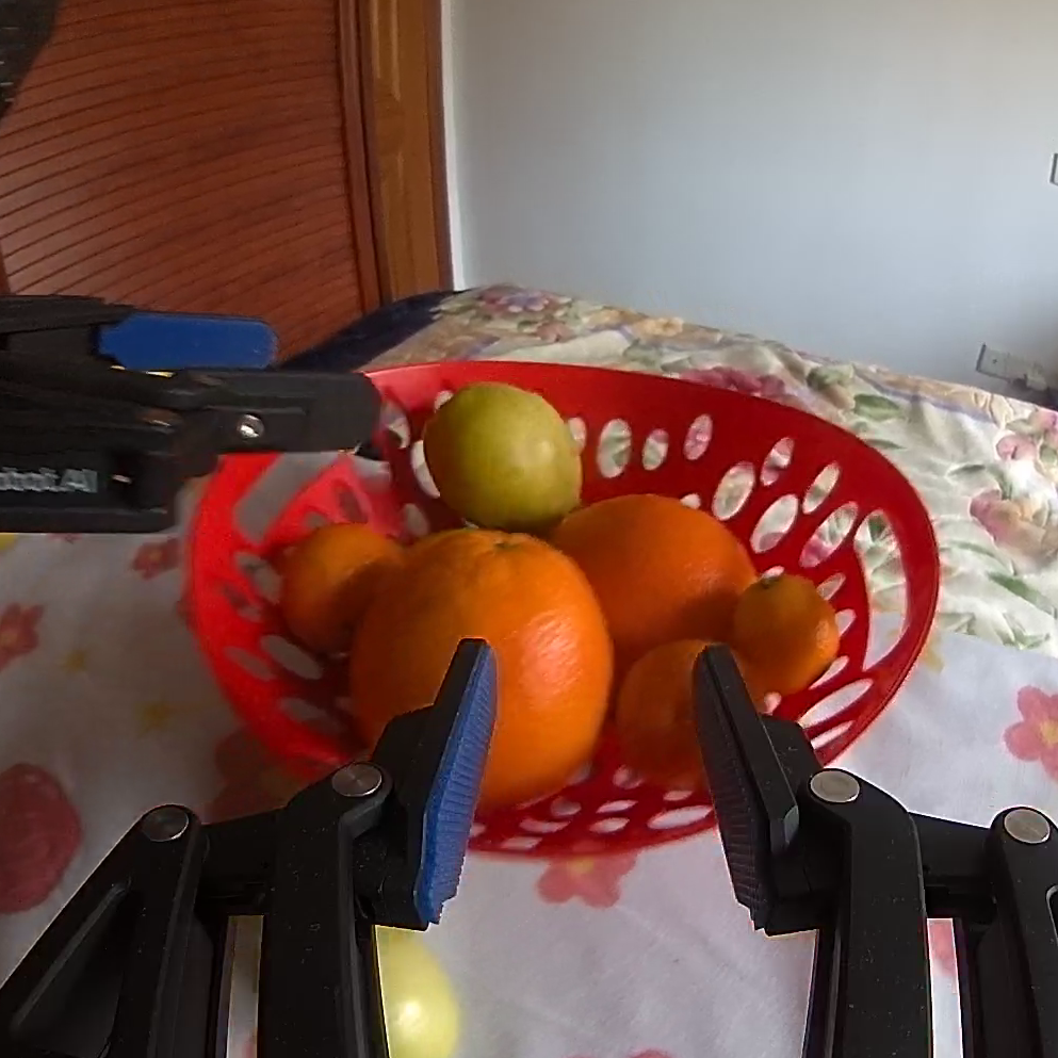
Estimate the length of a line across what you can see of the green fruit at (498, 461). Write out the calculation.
Real size ~ 5.8 cm
Endpoints: (438, 488), (568, 430)
Size in pixels = sqrt((568 - 438)**2 + (488 - 430)**2) = 142 px
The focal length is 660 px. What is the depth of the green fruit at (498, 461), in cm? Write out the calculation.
Distance = focal length * real size / size in pixels = 660 * 5.8 / 142 = 27.0 cm
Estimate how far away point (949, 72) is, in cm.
127.0
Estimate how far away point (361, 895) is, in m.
0.062
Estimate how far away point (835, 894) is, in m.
0.060
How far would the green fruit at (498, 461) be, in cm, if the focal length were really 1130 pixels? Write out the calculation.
Distance = focal length * real size / size in pixels = 1130 * 5.8 / 142 = 46.2 cm
